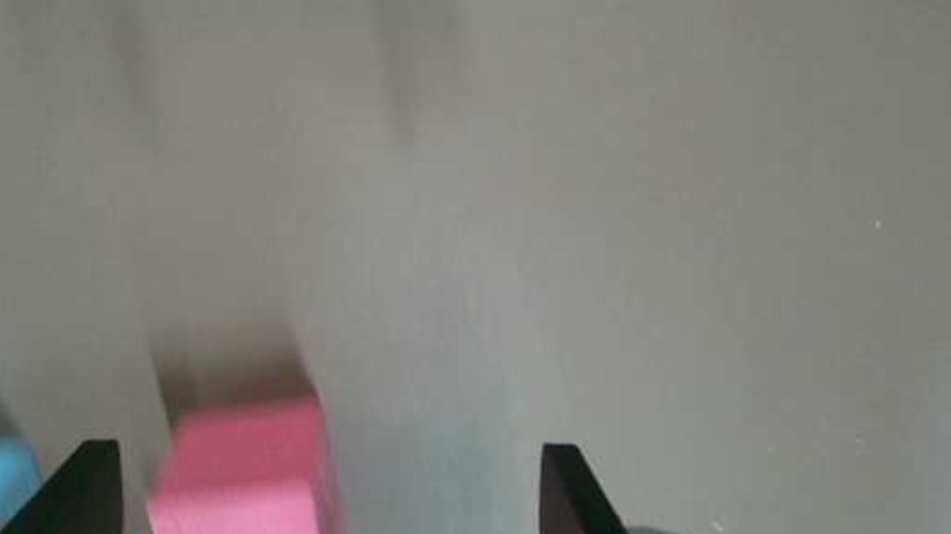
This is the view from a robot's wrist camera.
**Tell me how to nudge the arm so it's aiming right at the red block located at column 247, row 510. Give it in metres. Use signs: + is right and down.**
-0.033, 0.043

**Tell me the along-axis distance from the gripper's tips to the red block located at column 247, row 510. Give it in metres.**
0.070

